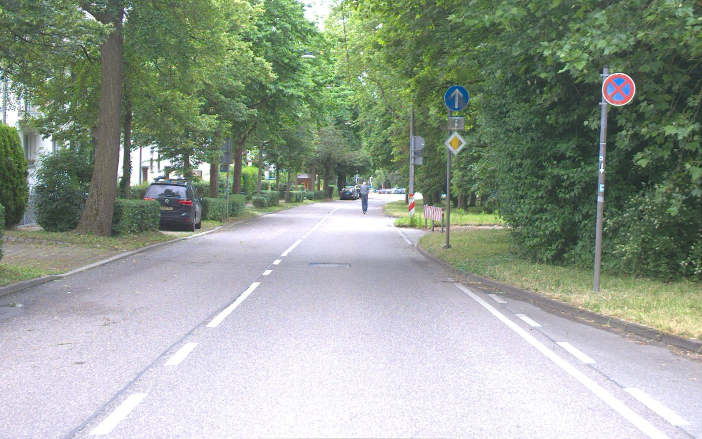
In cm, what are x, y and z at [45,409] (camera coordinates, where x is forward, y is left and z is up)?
(872, 211, -135)

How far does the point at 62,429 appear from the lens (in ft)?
26.4

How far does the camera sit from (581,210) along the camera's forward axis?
67.4 ft

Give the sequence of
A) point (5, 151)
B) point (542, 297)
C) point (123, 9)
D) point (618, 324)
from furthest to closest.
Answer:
point (5, 151) > point (123, 9) > point (542, 297) > point (618, 324)

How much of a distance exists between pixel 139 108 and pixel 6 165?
399cm

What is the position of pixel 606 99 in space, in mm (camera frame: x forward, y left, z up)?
(19843, -4082, 1818)

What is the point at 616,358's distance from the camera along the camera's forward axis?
38.8 ft

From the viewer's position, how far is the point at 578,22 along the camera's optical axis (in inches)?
764

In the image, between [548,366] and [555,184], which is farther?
[555,184]

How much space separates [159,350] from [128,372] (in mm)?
1329

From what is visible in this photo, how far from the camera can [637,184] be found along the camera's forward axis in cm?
2016

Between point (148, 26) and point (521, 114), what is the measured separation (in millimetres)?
9990

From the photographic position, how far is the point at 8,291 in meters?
17.4

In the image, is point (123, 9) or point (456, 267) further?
point (123, 9)

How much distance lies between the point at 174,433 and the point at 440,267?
58.5ft

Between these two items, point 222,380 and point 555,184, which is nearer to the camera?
point 222,380

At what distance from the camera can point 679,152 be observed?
16817 millimetres

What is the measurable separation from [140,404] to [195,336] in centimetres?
410

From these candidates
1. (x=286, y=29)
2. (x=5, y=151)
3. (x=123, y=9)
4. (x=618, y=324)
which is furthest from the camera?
(x=286, y=29)

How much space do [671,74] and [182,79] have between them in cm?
1962

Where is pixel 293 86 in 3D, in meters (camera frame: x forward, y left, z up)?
(50.73, 2.22, 5.19)

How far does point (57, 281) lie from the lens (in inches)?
793

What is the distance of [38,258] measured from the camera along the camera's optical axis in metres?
24.5
